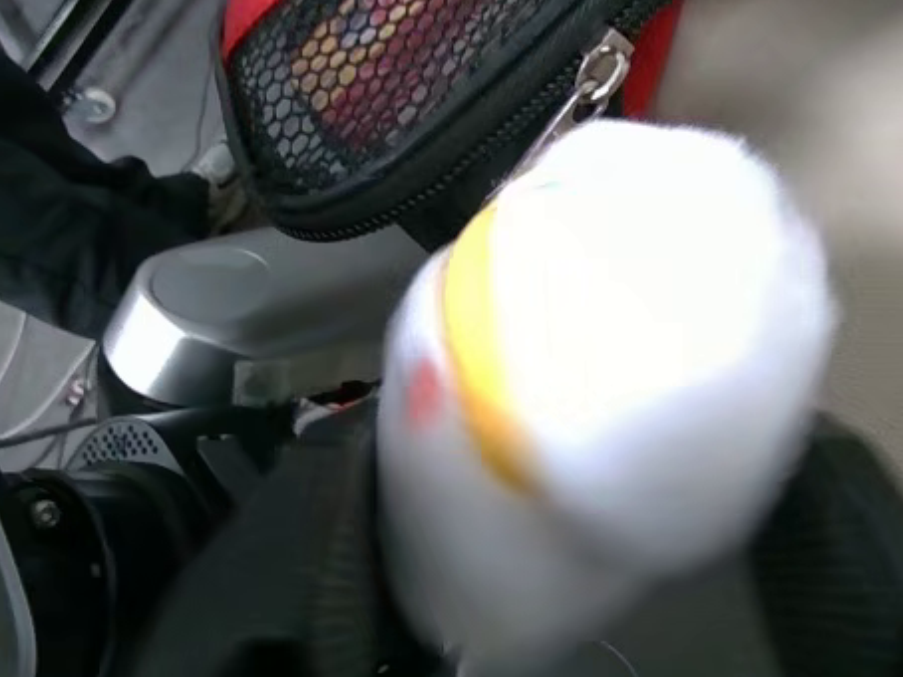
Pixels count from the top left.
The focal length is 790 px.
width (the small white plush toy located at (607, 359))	4.8 centimeters.
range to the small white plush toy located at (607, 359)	6.4 centimeters.
